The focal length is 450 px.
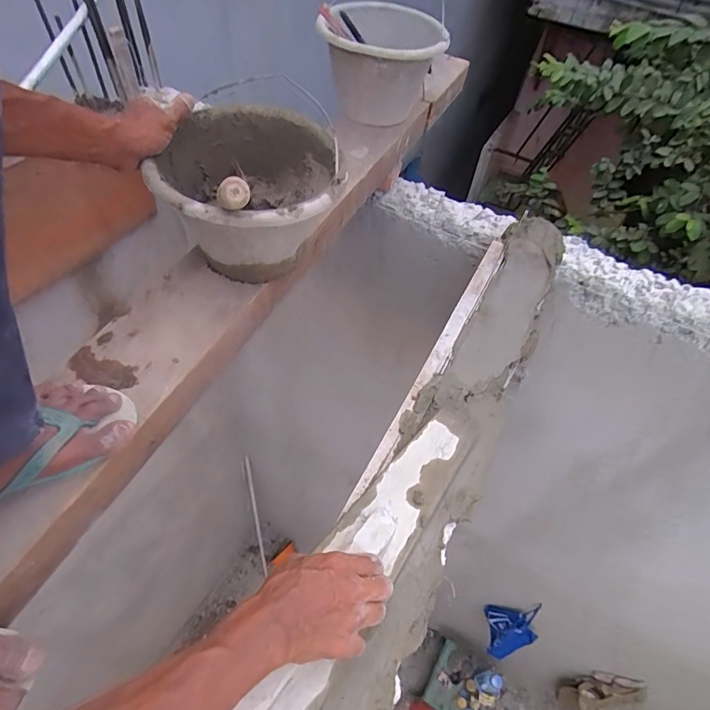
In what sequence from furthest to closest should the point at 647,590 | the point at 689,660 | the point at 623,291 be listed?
1. the point at 689,660
2. the point at 647,590
3. the point at 623,291

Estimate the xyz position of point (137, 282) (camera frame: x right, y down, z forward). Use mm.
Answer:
(-652, -216, 1337)

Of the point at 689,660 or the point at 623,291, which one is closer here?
the point at 623,291

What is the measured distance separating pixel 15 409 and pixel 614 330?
3.192 ft

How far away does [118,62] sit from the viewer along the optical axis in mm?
1080

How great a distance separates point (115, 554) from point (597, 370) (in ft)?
6.851

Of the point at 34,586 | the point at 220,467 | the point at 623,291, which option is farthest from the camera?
the point at 220,467

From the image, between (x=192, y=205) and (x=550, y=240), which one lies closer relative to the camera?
(x=192, y=205)

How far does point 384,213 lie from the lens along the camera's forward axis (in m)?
1.004

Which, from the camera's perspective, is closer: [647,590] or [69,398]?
[69,398]

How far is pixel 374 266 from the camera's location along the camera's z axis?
116.9 centimetres

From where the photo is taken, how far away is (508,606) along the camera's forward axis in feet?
7.221

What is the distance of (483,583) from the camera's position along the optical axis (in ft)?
7.261

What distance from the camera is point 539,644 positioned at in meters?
2.334

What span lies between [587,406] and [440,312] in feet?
1.439

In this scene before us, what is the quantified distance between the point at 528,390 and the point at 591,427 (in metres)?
0.191

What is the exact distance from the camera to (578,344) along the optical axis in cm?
97.8

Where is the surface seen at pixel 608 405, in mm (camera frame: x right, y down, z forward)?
(612, 122, 1079)

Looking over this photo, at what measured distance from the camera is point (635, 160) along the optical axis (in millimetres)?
2327

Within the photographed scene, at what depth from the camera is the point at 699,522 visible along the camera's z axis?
3.948 ft

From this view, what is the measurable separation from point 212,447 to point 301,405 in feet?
2.106

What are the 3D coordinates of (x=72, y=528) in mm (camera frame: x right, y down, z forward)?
(-313, 192, 494)

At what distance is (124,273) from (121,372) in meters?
0.893
